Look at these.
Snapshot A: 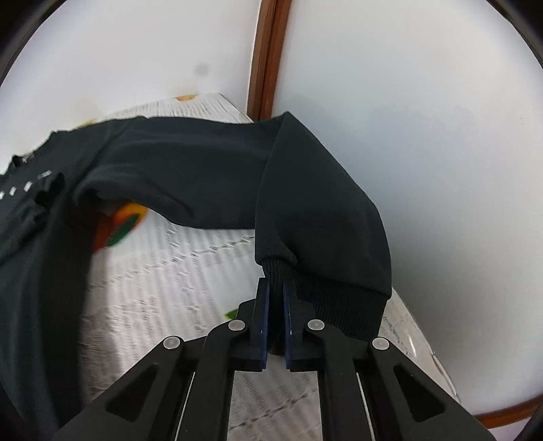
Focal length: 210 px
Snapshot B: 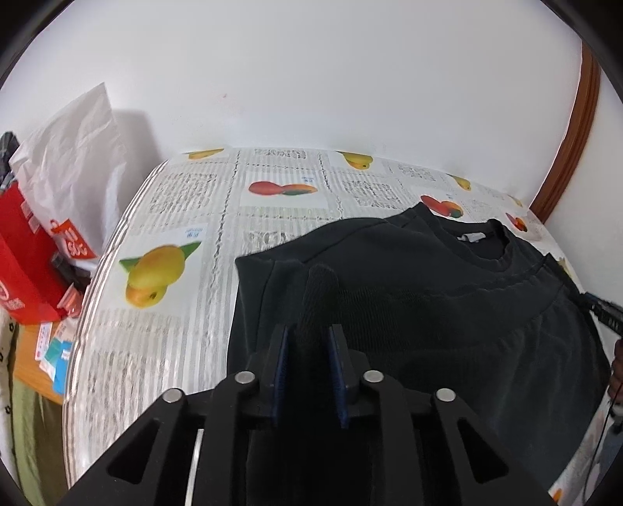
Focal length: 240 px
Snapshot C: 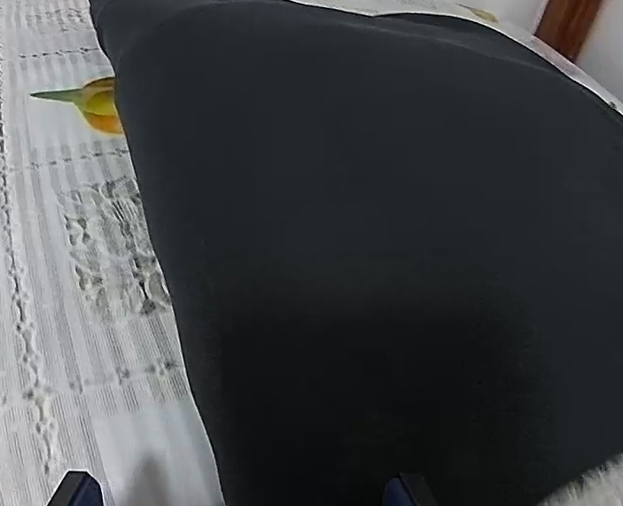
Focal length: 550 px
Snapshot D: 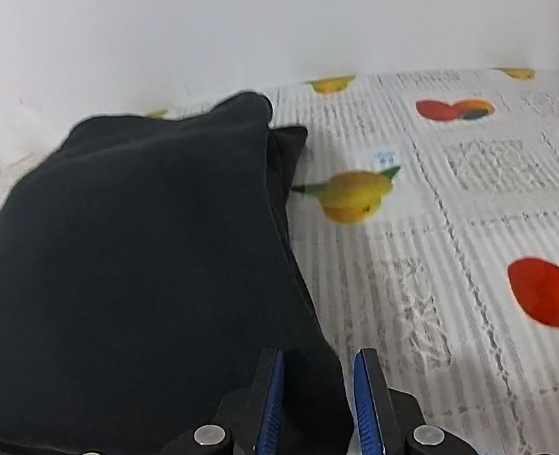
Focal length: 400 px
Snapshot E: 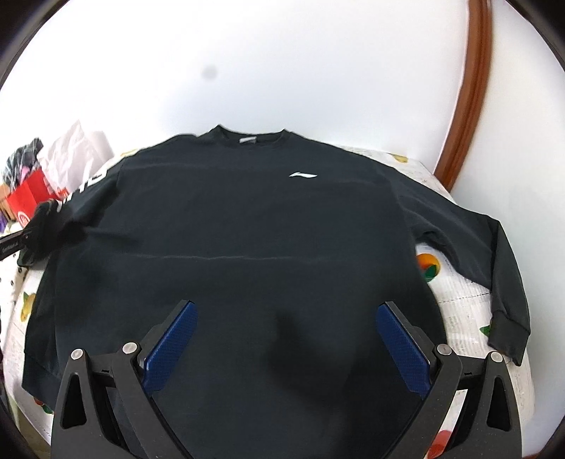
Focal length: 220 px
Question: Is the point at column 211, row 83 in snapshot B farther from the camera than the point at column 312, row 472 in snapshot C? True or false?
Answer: True.

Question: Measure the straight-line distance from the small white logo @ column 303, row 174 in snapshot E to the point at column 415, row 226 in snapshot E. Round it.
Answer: 8 inches.

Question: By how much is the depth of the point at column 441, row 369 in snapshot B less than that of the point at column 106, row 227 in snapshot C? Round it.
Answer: 3 inches.

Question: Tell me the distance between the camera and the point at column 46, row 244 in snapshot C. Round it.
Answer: 8 inches.

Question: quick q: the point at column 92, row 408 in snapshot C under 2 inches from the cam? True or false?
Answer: False.

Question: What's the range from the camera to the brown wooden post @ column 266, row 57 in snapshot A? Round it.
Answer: 15 inches.

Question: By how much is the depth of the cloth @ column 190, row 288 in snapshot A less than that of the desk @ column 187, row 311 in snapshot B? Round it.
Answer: 1 inch.

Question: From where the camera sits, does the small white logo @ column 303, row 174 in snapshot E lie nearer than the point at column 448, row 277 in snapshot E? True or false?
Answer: False.

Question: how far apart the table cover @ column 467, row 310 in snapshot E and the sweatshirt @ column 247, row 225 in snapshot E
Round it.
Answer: 13 inches.

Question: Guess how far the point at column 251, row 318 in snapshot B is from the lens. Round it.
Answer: 6 inches.

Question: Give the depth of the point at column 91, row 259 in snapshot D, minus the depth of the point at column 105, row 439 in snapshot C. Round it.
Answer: 2 inches.

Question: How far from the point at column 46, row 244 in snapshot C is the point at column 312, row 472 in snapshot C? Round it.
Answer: 5 inches.

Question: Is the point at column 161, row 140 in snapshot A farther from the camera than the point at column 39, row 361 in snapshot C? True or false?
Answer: True.

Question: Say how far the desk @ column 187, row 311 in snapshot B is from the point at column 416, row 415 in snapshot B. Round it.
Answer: 6 inches.

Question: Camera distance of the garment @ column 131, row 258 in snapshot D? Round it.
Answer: 7 inches.

